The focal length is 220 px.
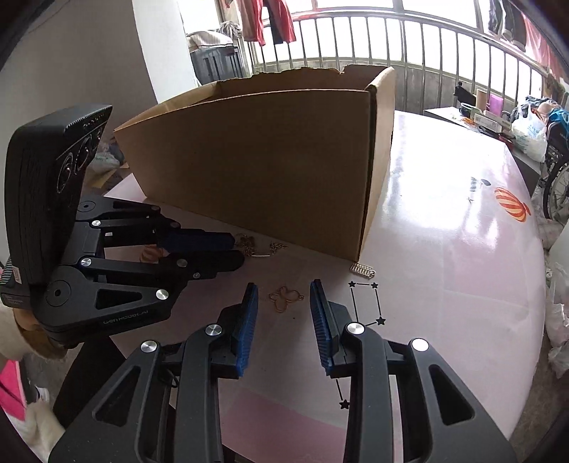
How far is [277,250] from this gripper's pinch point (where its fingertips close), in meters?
0.038

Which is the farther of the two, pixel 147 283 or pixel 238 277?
pixel 238 277

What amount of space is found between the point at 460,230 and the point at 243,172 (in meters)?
0.178

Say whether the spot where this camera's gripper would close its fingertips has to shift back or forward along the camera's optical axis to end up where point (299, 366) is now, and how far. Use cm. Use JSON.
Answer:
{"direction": "back", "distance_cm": 2.9}

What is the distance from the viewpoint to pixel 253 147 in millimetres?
107

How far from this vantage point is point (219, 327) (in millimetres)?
72

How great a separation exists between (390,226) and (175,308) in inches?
6.69

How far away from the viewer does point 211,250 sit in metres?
0.135

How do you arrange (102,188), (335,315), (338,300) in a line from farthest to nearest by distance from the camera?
1. (102,188)
2. (338,300)
3. (335,315)

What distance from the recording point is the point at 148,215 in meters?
0.134

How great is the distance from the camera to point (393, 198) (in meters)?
0.175

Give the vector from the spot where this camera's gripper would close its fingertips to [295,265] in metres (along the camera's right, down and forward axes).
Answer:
(0.008, -0.019, 0.015)

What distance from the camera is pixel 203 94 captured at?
26.9 centimetres

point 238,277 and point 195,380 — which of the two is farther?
point 238,277

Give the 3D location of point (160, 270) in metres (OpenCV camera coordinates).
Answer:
(-0.059, 0.016, 0.093)

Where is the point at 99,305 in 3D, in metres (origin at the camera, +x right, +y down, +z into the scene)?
(-0.077, 0.028, 0.064)

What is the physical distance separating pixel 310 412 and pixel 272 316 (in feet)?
0.199

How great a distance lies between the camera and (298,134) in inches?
3.49

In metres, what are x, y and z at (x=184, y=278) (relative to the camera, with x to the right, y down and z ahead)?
(-0.050, 0.021, 0.104)

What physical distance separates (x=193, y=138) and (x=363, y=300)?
5.73 inches

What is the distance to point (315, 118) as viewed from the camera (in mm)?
79

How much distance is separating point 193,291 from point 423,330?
151 mm

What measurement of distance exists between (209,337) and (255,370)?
52mm

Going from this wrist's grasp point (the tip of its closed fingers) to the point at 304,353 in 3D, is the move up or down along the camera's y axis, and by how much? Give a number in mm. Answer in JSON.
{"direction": "down", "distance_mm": 25}

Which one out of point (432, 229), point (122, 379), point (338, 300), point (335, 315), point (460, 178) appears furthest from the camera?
point (460, 178)

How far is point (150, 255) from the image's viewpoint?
17.1cm

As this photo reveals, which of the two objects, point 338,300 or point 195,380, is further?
point 338,300
